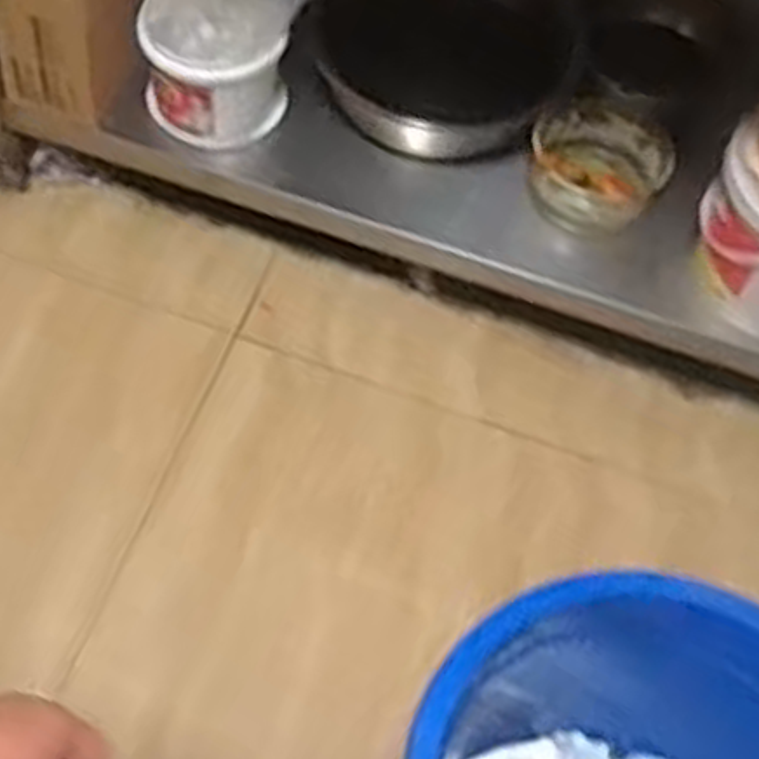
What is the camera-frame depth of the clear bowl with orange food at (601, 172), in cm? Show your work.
Opposite edges: (528, 162), (676, 162)
Physical size parallel to the image plane ≈ 20.8 cm
Size in pixels = 676 − 528 = 148 px
Focal length ≈ 1190 px
Distance from the camera = focal length × physical size / size in pixels = 1190 × 20.8 / 148 = 167.2 cm
